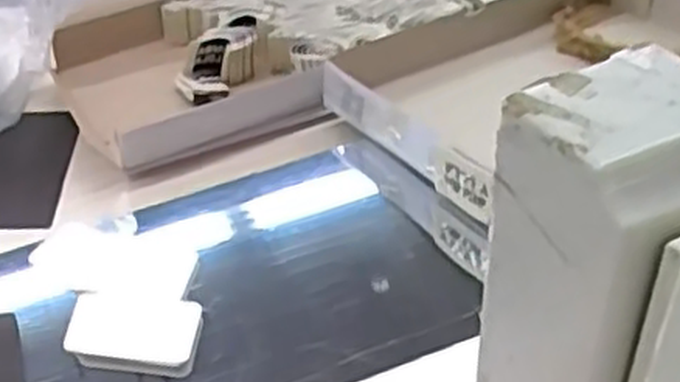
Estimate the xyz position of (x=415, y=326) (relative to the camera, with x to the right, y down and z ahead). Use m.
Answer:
(0.037, 0.070, 0.505)

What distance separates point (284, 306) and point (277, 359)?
3.6cm

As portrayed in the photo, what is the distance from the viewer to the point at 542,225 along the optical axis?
0.229 m

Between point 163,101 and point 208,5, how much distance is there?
0.092 meters

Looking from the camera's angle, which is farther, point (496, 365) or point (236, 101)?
point (236, 101)

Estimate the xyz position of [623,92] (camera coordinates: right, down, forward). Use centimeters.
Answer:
(6.3, -2.3, 22.7)

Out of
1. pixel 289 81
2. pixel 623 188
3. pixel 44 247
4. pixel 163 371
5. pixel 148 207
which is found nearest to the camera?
pixel 623 188

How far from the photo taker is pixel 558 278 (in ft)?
0.774

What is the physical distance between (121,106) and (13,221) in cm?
16.4

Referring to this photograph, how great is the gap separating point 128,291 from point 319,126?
0.224 meters

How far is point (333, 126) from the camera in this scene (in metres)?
0.688

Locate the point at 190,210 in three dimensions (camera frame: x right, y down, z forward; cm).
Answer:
(-9.8, 1.3, 59.7)

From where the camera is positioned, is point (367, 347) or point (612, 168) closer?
point (612, 168)

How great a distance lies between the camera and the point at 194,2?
74.2 centimetres

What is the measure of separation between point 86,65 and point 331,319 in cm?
35.1

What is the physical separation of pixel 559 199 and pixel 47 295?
0.370m

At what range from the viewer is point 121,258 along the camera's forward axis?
21.28 inches

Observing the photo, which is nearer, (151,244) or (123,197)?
(151,244)

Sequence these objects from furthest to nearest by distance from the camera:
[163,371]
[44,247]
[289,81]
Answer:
[289,81] → [44,247] → [163,371]

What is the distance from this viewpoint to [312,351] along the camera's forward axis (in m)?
0.488

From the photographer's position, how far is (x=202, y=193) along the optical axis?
60.6 cm

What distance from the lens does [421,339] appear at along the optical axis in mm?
499

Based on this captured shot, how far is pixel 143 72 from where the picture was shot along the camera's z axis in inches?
28.64
